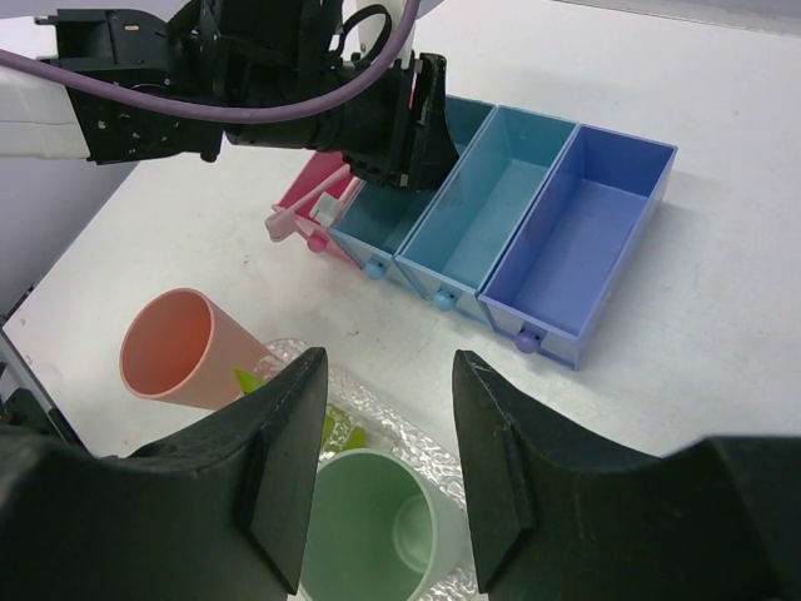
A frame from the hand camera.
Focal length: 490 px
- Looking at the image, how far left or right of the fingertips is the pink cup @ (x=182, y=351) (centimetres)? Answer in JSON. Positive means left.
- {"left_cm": 18.4}
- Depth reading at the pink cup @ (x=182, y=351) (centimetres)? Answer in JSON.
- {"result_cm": 42.5}
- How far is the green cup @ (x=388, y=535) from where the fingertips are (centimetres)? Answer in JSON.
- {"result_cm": 26.0}
